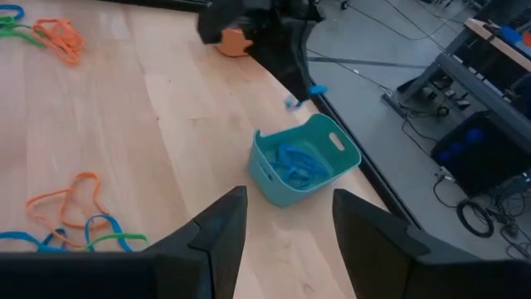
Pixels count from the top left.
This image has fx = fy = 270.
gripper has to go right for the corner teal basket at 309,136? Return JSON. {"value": true}
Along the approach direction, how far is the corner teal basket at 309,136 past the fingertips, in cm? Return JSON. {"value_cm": 33}
